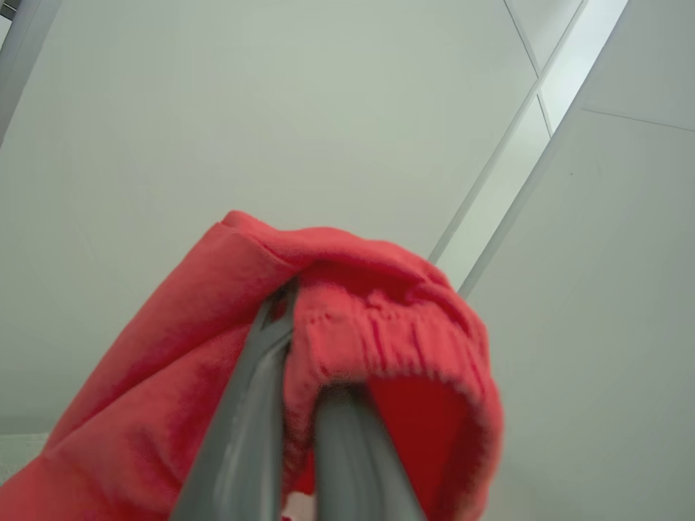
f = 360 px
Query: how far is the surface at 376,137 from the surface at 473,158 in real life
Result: about 426 mm
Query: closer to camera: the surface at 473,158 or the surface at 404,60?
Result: the surface at 404,60
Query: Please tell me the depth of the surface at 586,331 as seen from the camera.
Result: about 803 mm
